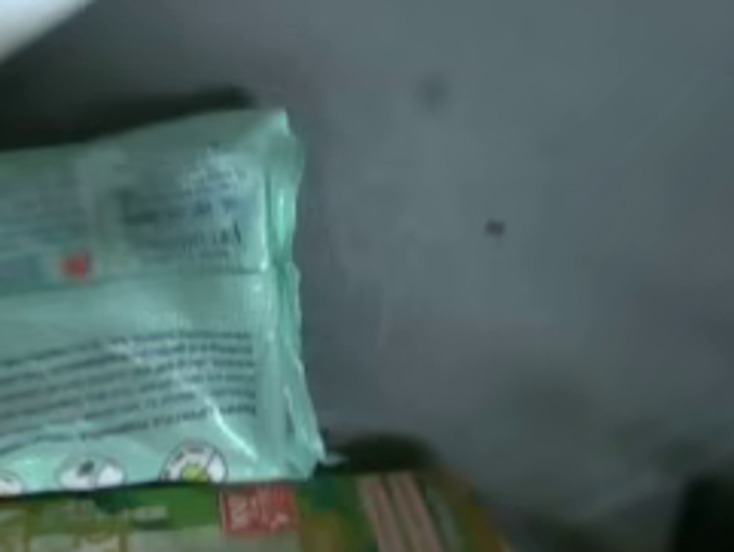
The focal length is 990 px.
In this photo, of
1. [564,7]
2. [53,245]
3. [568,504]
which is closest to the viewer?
[53,245]

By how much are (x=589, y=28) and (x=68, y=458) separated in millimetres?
137

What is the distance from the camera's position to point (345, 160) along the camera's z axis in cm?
20.7

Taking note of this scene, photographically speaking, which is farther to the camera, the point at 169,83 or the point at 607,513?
the point at 607,513

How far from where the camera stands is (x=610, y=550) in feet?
0.78

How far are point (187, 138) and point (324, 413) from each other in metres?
0.07

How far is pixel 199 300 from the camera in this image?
0.590ft

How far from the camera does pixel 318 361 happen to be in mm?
213

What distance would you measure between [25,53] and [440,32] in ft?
0.28

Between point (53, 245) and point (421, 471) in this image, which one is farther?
point (421, 471)

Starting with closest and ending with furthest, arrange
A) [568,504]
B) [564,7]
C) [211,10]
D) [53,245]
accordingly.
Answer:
[53,245]
[211,10]
[564,7]
[568,504]

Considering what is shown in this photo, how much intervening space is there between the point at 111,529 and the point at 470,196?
100 millimetres

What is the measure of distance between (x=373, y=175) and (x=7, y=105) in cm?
7.6

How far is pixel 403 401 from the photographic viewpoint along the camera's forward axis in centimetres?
22.0

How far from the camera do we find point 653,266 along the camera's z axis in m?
0.23

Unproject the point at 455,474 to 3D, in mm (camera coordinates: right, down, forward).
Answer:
(18, 42, 226)

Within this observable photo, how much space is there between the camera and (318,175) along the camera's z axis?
0.21m

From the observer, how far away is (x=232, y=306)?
0.596ft

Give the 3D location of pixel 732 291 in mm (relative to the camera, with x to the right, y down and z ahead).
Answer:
(78, 2, 235)

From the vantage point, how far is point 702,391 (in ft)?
0.78

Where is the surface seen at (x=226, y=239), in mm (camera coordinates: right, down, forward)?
(-26, -7, 179)

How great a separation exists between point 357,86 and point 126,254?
61 millimetres

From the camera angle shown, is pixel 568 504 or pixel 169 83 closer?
pixel 169 83
